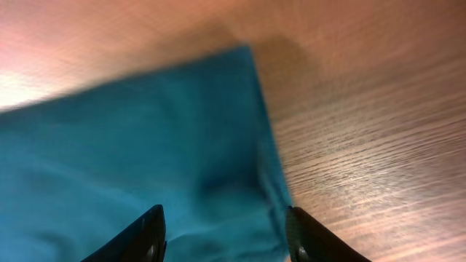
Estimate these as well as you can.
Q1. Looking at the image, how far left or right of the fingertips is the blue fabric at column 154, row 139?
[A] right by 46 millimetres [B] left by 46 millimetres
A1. [B] left by 46 millimetres

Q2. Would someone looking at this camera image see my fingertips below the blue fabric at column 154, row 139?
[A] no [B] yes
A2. [B] yes

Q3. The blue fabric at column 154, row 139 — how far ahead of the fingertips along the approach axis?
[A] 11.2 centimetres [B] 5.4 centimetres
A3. [B] 5.4 centimetres

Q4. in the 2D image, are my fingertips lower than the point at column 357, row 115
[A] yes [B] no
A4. [A] yes

